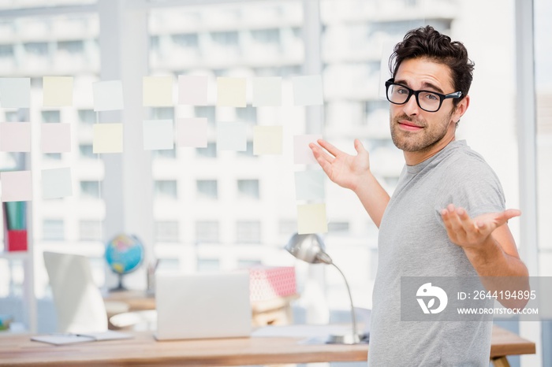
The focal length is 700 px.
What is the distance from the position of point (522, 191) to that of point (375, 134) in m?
1.03

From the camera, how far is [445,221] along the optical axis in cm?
147

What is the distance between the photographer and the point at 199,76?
2703 millimetres

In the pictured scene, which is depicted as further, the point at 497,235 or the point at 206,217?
the point at 206,217

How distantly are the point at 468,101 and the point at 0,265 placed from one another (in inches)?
183

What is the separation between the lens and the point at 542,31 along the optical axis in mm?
4254

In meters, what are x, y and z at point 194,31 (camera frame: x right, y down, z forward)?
(-0.60, -1.12, 5.14)

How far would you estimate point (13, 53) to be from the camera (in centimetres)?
536

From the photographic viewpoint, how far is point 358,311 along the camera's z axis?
11.9 feet

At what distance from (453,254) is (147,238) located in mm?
3797

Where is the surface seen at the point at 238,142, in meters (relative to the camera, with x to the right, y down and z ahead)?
(-0.14, -0.16, 2.63)

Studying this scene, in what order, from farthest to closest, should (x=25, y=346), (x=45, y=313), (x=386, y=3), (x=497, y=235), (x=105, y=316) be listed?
1. (x=45, y=313)
2. (x=386, y=3)
3. (x=105, y=316)
4. (x=25, y=346)
5. (x=497, y=235)

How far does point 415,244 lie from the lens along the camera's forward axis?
1735mm

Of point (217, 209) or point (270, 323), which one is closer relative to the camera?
point (270, 323)

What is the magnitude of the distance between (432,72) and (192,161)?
3.48m

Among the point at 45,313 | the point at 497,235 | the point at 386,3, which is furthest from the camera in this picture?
the point at 45,313

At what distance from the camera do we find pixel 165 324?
2889 mm

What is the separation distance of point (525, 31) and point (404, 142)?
113 inches

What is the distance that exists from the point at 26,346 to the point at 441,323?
1887mm

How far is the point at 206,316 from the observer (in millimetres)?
2877

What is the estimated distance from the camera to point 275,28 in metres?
4.98

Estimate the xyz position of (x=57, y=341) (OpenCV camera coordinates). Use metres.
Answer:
(-0.91, 0.66, 2.92)

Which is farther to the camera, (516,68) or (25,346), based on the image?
(516,68)
